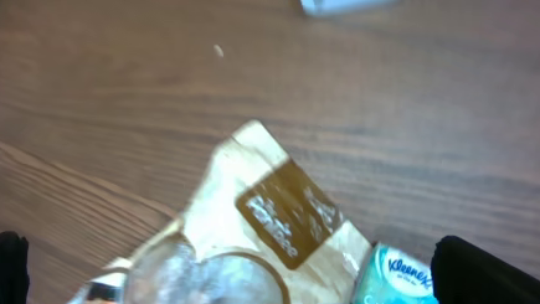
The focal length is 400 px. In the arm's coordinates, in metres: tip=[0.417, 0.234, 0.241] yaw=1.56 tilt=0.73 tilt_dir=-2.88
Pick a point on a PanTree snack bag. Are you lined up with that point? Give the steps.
PanTree snack bag: pixel (247, 268)
Where the gripper would land if lowered vertically: (311, 230)
Gap right in the image ≈ -0.046 m
Gap up in the image ≈ -0.027 m
Image right, in the arm's axes = (cos(yaw), sin(yaw)) = (cos(1.56), sin(1.56)) = (0.011, 1.000)
Image up, in the arm's axes = (-sin(yaw), cos(yaw)) = (-1.000, 0.011)
Move = gap right · image right + gap up · image up = -0.046 · (0.011, 1.000) + (-0.027) · (-1.000, 0.011) = (0.026, -0.046) m
Goal = tip + move = (0.417, 0.234) + (0.026, -0.046) = (0.443, 0.188) m
Length of the move = √(0.026² + (-0.046)²) = 0.053 m
Lined up (within 0.02 m)? 0.053 ≥ 0.02, so no
